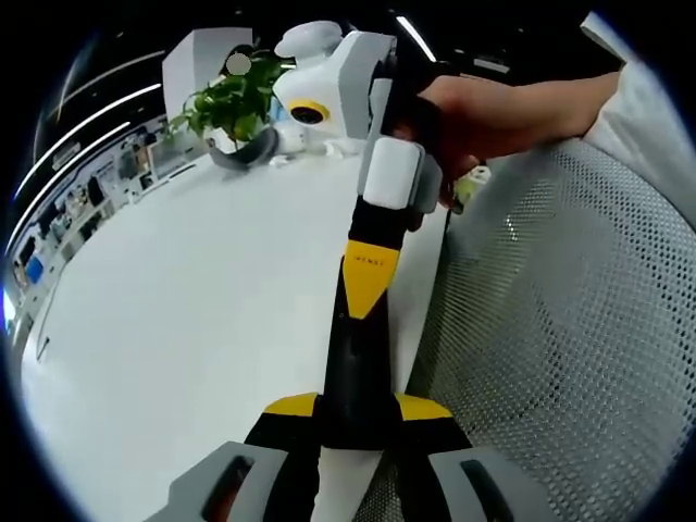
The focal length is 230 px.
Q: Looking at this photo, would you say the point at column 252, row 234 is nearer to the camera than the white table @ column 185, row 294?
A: No
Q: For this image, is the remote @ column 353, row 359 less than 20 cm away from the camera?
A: Yes
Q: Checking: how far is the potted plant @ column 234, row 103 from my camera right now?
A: Looks like 37.3 cm.
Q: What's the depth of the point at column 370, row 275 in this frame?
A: 10.4 cm or so.
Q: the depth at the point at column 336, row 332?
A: It's about 12.5 cm away.
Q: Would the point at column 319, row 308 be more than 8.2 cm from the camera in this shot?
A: Yes
